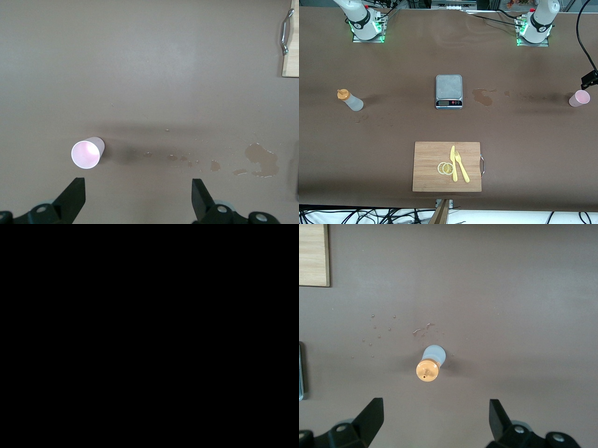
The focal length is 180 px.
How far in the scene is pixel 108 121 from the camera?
544 millimetres

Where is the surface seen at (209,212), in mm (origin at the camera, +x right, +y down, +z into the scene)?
(34, 57, 103)

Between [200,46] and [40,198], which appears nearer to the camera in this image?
[200,46]

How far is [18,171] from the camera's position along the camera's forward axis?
575mm

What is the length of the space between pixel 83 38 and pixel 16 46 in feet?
0.652

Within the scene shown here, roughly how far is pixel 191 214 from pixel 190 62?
477 mm

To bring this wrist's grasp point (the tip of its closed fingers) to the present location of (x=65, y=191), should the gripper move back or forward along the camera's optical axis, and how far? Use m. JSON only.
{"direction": "back", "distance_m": 0.040}

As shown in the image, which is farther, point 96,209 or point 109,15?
point 96,209

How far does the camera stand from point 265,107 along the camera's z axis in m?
0.527

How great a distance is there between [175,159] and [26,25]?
585 mm

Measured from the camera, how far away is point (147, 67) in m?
0.518

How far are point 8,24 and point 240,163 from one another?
793 mm

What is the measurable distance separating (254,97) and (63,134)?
583 millimetres

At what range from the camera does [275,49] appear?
50.3 centimetres

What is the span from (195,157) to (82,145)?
0.337 m

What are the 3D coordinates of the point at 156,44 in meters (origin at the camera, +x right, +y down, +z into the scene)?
(0.015, -0.197, 0.509)

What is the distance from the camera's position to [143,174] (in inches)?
22.26

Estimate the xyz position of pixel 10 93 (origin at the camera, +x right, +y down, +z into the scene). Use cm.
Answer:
(-42.3, -6.2, 54.0)

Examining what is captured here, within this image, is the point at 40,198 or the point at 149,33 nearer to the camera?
the point at 149,33

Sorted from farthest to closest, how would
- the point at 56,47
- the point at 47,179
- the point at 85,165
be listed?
the point at 47,179
the point at 56,47
the point at 85,165

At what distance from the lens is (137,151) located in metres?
0.555

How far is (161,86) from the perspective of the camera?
0.525 m

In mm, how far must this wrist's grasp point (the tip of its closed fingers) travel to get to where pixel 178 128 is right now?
389

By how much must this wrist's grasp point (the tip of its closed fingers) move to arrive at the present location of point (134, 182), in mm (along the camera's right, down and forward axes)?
(-42, 153, 406)

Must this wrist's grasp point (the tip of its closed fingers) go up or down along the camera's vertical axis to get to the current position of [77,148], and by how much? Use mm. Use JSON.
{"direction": "down", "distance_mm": 33}

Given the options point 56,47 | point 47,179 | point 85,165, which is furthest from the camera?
point 47,179

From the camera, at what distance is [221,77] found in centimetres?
51.7
